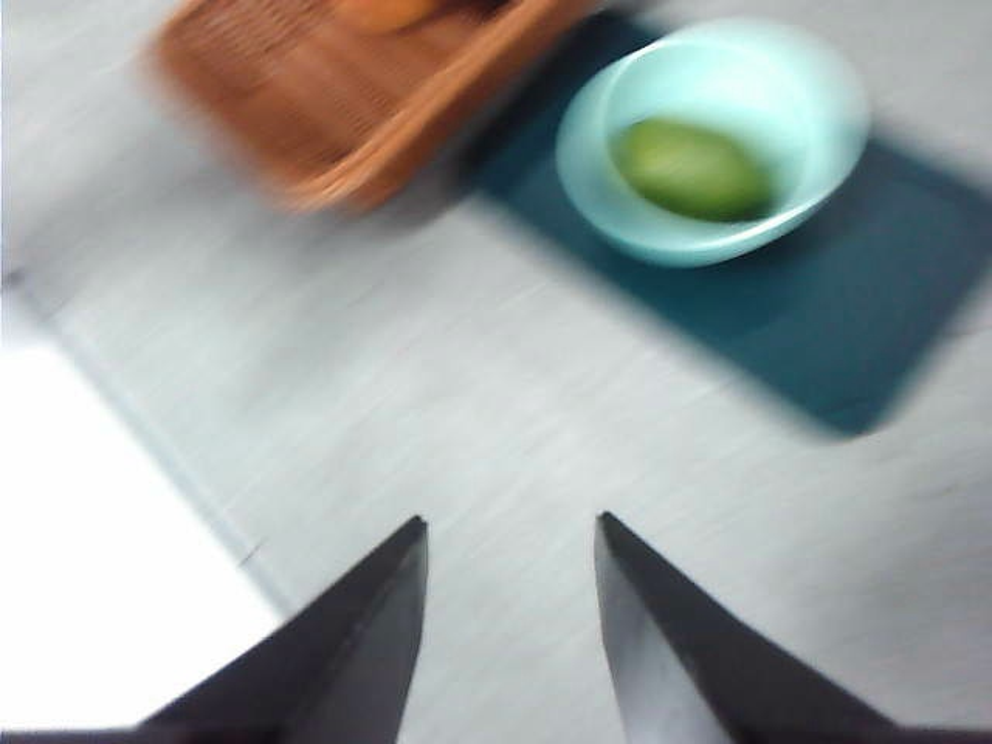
**Along the direction of approach, how far does the avocado lie ahead of the tips? Round it.**
0.24 m

**to reach the avocado do the jaws go right? Reply YES or NO.**
YES

**From the end effector's own viewpoint, up or down to point at the avocado?**
up

